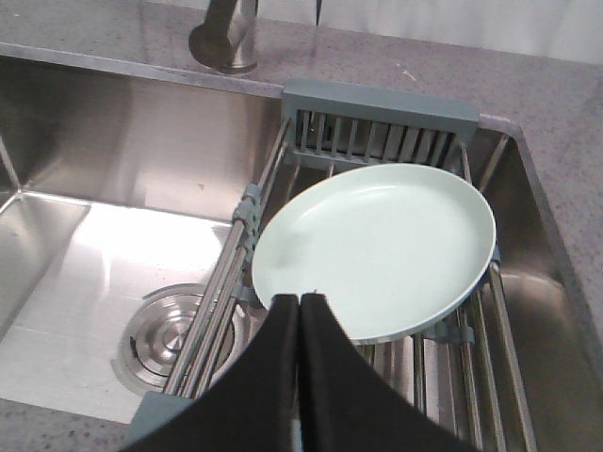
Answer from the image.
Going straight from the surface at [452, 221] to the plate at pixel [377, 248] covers 6 centimeters.
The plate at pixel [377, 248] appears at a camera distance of 37 centimeters.
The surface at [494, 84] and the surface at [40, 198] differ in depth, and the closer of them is the surface at [494, 84].
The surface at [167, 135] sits 53 centimeters from the camera.
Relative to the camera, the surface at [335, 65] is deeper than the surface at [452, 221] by 18 centimeters.
